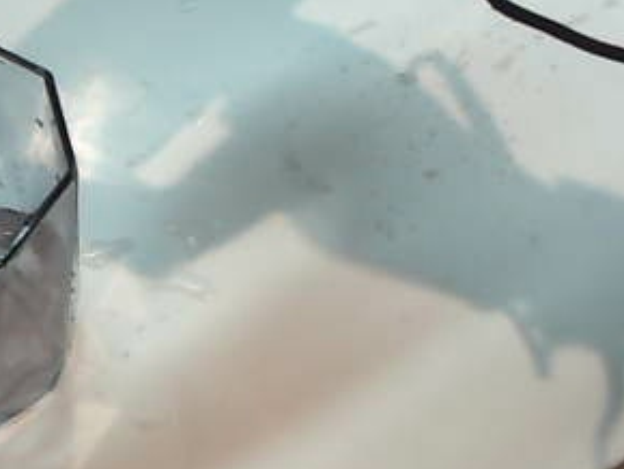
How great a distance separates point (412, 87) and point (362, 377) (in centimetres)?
13.3

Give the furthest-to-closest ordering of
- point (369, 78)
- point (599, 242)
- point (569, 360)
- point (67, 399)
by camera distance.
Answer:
point (369, 78), point (599, 242), point (569, 360), point (67, 399)

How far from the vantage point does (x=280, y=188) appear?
371 mm

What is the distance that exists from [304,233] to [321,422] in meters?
0.075

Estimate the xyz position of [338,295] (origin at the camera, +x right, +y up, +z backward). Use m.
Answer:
(0.010, -0.022, -0.349)

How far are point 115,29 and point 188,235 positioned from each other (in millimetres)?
103

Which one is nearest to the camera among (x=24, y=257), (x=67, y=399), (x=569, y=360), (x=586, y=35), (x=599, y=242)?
(x=24, y=257)

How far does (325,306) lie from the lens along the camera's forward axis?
1.134 ft

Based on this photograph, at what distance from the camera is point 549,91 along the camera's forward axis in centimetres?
41.6

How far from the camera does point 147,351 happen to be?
12.83 inches

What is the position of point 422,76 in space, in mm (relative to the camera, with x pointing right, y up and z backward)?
(45, 64, -412)

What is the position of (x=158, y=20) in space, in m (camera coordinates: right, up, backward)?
(-0.064, 0.088, -0.409)

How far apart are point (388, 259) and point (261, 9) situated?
129 millimetres

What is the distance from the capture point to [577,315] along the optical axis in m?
0.359

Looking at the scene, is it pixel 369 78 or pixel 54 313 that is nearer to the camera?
pixel 54 313

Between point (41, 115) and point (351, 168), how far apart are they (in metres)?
0.150

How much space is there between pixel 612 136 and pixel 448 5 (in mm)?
90

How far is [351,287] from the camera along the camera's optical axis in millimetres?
352

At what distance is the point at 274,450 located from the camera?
1.027 ft

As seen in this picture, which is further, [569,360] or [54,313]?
[569,360]

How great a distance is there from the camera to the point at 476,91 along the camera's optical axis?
411mm

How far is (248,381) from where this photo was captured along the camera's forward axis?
1.067ft

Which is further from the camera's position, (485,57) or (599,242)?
(485,57)
